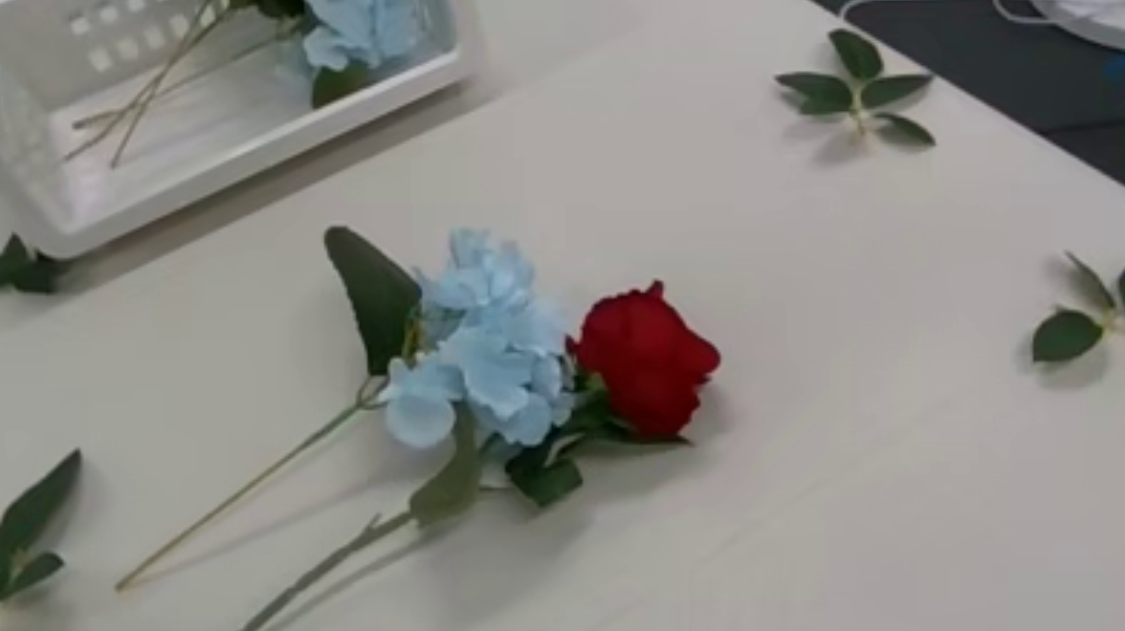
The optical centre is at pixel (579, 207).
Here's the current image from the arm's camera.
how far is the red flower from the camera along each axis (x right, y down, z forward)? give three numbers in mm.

36, 82, 588

